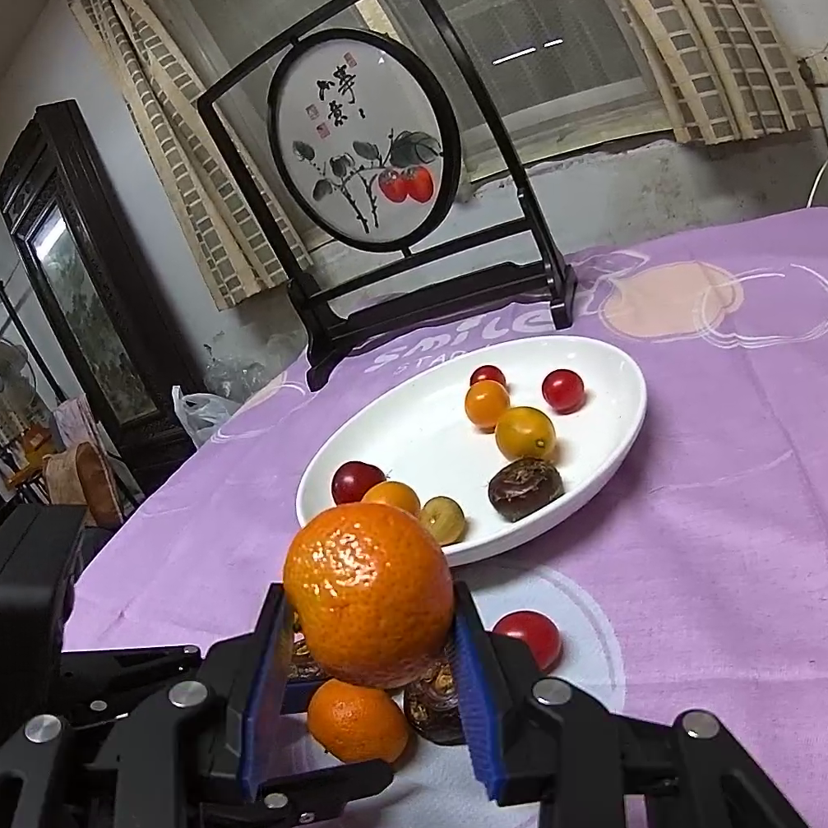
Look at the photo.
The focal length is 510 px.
Suppose the orange fruit near (367, 580) were placed in the red tomato near (541, 631)'s spot. Would it appear smaller in the camera image than it does now?
1. yes
2. no
1
Suppose the red tomato near (541, 631) was accidentally set down in the orange fruit near (367, 580)'s spot. To return it, should it go left or right in this view?
1. left
2. right
2
If this photo were flipped top-to-bottom, would the orange fruit near (367, 580) be to the left or right of the red tomato near (541, 631)?
1. left
2. right
1
Assuming they are the same real size, which would fill less of this camera's frame, the orange fruit near (367, 580) or the red tomato near (541, 631)?
1. the red tomato
2. the orange fruit
1
